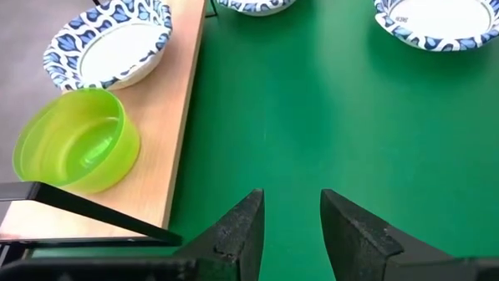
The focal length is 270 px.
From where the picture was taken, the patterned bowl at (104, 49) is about 0.40 m away.
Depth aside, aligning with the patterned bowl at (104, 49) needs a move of 0.26 m to the left and 0.06 m up.
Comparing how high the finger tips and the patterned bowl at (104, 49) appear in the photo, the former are lower.
